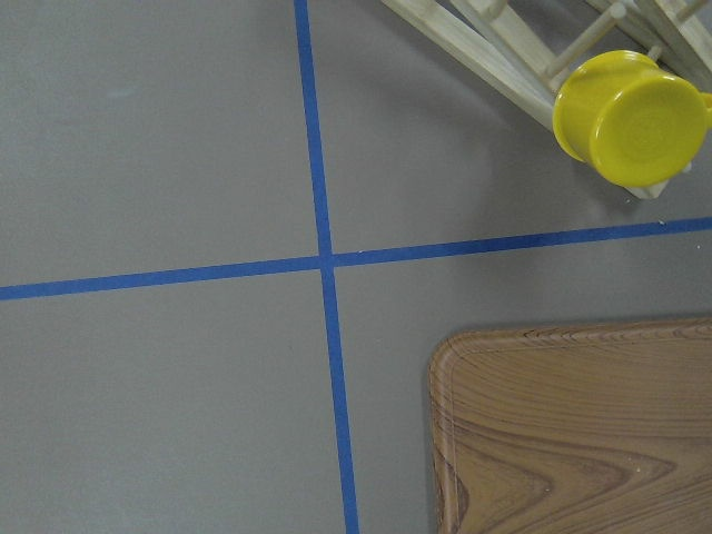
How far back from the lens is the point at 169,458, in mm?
406mm
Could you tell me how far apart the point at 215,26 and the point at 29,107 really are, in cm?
16.4cm
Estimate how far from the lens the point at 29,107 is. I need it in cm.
41.5cm
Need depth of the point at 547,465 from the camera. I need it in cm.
40.2cm
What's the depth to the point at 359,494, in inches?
16.1in
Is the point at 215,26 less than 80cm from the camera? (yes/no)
yes
